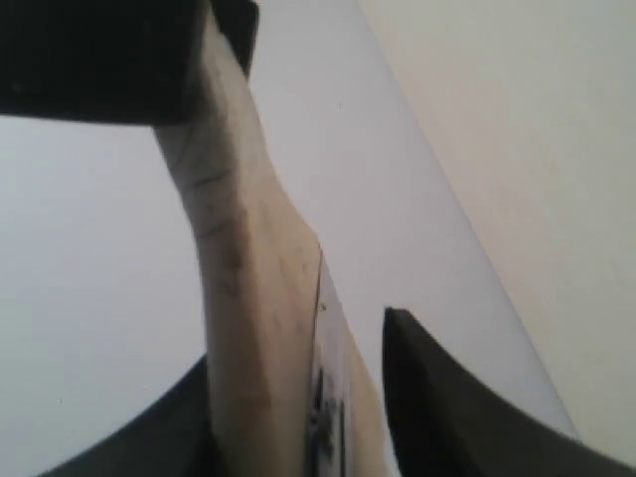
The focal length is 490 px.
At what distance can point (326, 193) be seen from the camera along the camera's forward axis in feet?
1.729

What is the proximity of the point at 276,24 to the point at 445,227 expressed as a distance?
0.360 metres

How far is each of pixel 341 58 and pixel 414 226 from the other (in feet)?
0.830

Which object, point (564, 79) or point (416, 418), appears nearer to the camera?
point (416, 418)

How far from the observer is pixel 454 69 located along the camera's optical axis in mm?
451

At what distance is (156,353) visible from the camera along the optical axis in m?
0.386

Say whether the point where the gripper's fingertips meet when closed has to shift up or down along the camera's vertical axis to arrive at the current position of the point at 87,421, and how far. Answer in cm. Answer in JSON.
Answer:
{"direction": "down", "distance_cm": 11.7}

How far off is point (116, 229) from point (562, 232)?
37.0 cm

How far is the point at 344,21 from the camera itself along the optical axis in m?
0.656

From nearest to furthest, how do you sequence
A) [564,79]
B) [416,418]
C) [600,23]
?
[416,418] → [600,23] → [564,79]

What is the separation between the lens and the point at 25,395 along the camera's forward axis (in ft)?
1.195

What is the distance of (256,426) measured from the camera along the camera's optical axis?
0.221ft

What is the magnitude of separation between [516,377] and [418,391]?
1.227 feet

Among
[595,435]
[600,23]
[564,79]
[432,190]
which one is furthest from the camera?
[432,190]

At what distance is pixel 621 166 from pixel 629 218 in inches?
1.22

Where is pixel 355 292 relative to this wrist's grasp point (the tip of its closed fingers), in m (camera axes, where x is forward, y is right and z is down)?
(0.351, 0.036, 0.042)

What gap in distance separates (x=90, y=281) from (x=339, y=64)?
38.8cm

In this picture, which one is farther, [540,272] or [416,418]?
[540,272]

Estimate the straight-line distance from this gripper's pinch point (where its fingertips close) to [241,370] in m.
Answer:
0.054

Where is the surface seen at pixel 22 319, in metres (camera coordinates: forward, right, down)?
(0.396, -0.235, 0.083)

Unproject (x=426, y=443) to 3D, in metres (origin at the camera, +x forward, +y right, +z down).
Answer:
(0.089, 0.020, 0.041)

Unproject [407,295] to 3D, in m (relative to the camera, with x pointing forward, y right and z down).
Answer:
(0.462, 0.087, 0.075)

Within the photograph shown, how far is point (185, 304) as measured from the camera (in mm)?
411

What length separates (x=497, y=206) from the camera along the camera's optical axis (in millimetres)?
436

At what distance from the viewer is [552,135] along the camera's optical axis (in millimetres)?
340

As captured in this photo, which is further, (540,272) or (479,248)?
(479,248)

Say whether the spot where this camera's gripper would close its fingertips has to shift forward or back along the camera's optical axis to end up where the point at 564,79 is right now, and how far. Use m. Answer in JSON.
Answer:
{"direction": "forward", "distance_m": 0.195}
